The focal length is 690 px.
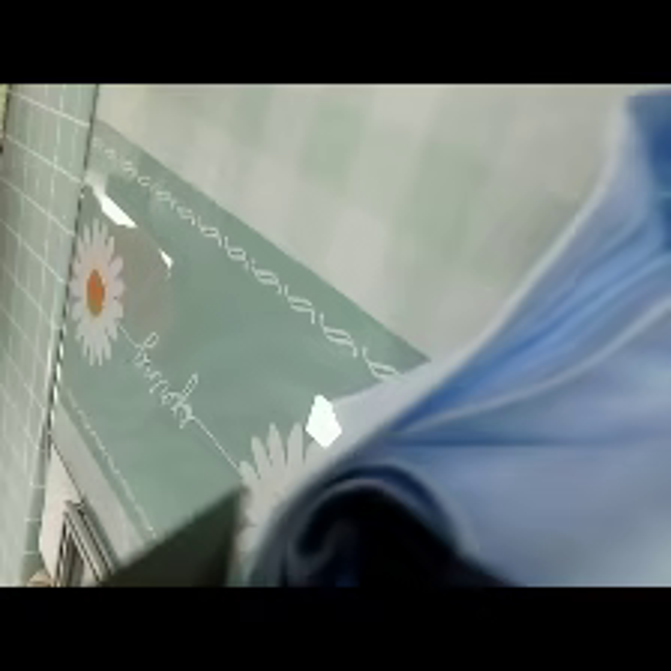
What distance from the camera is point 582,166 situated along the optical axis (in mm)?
231

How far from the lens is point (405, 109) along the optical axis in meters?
0.301

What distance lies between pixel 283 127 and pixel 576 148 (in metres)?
0.186

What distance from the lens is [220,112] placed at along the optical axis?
42.7 cm

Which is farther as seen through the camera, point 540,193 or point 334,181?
point 334,181

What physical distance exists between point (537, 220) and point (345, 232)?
0.360 ft

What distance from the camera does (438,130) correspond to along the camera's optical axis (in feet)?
0.936

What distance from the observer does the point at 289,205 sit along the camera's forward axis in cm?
37.4

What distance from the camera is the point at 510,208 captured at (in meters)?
0.255

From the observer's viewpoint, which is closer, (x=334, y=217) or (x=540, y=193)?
(x=540, y=193)

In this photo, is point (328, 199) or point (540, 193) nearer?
point (540, 193)

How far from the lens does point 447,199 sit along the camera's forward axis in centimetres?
28.1

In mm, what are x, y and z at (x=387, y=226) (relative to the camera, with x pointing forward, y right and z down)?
(311, 44, -67)

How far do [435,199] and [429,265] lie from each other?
27 millimetres

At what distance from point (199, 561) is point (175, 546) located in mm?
11

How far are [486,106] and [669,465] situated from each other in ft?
0.484

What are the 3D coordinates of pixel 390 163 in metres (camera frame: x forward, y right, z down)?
(0.309, 0.045, -0.094)

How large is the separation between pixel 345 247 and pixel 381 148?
1.92 inches

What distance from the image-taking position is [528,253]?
9.78 inches

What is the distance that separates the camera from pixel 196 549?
0.151m

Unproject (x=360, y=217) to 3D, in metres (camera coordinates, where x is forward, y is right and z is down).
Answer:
(0.326, 0.033, -0.074)
